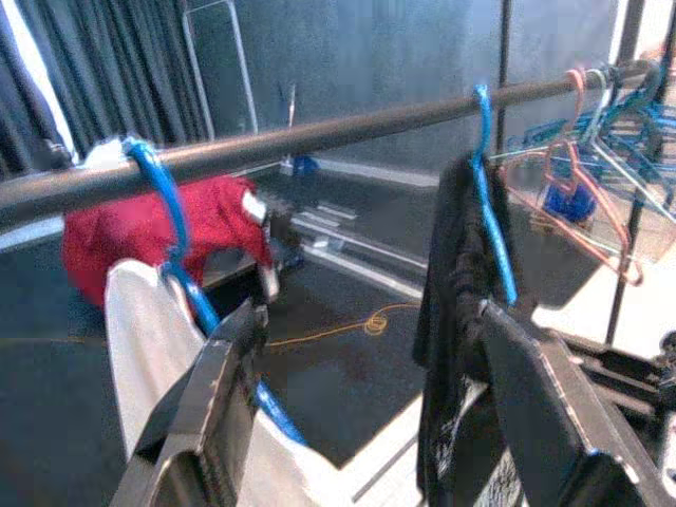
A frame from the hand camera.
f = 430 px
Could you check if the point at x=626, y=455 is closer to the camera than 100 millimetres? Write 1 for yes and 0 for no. 1
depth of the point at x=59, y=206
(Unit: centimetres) 17.9 centimetres.
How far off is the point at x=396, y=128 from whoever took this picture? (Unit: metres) 0.309 metres.
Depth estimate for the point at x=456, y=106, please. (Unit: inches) 13.6 inches.
